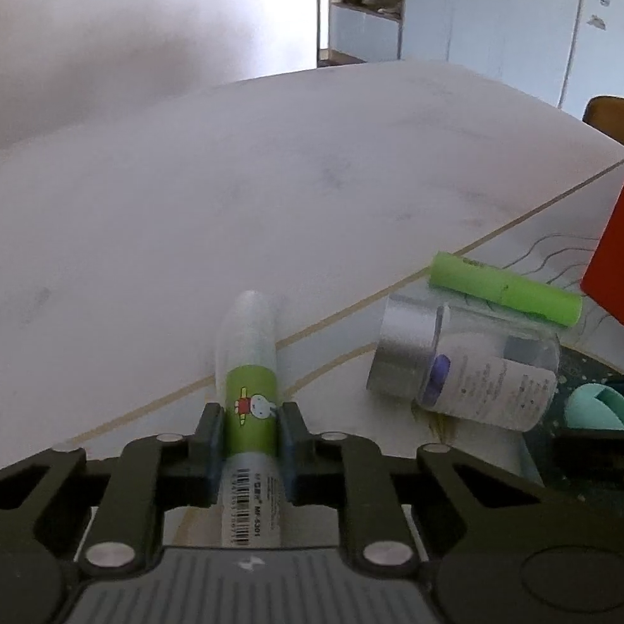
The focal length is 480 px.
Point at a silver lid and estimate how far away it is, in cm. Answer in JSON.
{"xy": [411, 324], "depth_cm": 15.7}
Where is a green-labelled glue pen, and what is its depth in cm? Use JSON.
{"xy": [502, 287], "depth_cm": 20.1}
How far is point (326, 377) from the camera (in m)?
0.18
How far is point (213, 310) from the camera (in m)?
0.21
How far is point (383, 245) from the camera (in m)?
0.24
